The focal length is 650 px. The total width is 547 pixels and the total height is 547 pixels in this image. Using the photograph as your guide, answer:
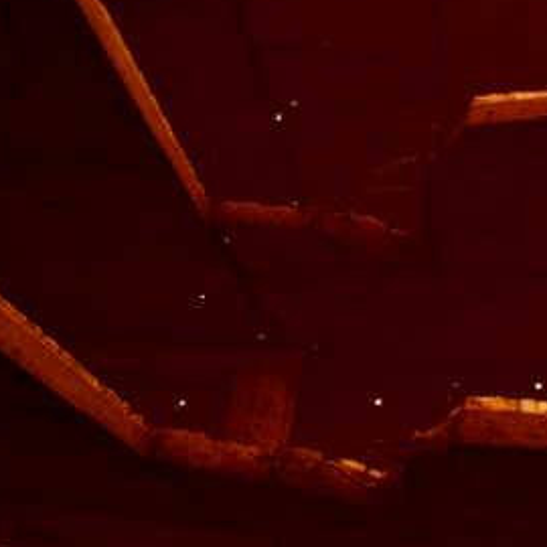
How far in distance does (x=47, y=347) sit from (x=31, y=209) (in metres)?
3.92

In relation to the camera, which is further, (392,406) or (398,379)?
(392,406)

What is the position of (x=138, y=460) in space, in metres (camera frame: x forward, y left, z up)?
(6.65, 1.45, -1.98)

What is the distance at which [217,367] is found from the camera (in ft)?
36.6

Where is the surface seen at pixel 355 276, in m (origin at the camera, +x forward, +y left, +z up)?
(8.60, -1.01, -0.06)

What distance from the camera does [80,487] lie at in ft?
28.1

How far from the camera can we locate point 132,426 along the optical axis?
248 inches

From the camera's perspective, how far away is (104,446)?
6399 mm

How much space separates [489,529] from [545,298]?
3.09 meters

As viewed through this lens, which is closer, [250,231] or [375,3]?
[250,231]

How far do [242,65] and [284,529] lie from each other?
6.59 meters

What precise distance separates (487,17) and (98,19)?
17.1 feet

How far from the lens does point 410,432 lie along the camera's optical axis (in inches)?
518

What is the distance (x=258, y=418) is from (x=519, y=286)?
4.37 meters

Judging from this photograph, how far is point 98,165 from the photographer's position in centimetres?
739

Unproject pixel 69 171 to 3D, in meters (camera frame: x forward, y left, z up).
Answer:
(7.56, 2.46, 1.21)

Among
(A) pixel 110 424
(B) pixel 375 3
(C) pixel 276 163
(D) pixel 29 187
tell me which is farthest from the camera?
(C) pixel 276 163

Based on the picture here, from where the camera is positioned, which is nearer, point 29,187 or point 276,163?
point 29,187

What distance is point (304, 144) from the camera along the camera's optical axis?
11023mm

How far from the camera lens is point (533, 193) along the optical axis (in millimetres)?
6865

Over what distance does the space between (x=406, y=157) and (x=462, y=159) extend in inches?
176

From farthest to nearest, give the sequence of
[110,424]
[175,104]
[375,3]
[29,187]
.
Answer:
[175,104] → [375,3] → [29,187] → [110,424]

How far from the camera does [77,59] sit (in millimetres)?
6073
